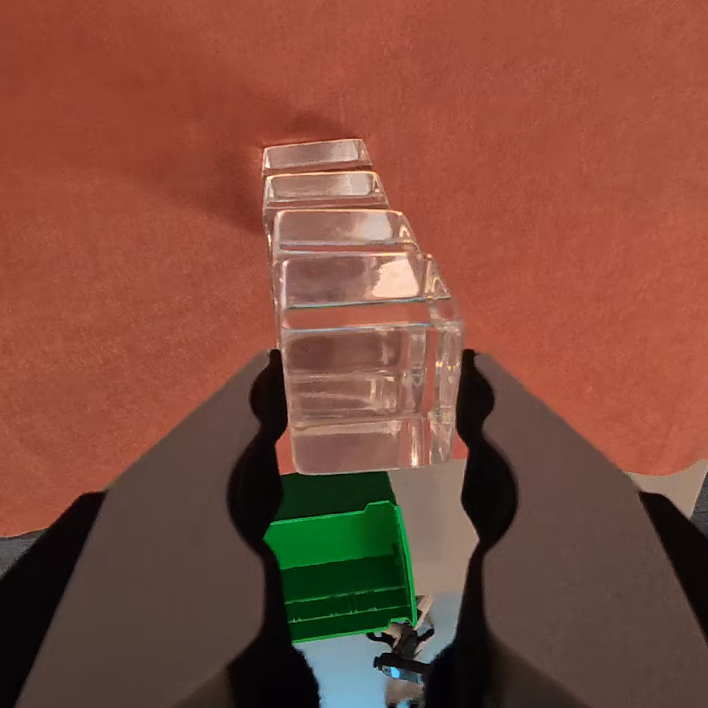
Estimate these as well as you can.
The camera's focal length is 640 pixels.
Could you estimate how far pixel 57,620 is from the camera?
=> 73 mm
Looking at this photo, is pixel 108,188 or pixel 295,570 farther from where the picture was taken?
=> pixel 295,570
how far past pixel 80,49 is pixel 189,360, depth-wise
=> 57 mm
I'd like to know the distance between pixel 97,102 and pixel 295,570.
=> 674 mm
need distance pixel 39,562 to pixel 80,49
=> 204 mm
Tell me how far into the scene pixel 39,562 sits, measured from the camera.
=> 81 mm
What's the length of the vector from pixel 57,620 to pixel 108,188?
=> 210 mm
Could you estimate how far pixel 97,102 is from the camera?
=> 241 mm
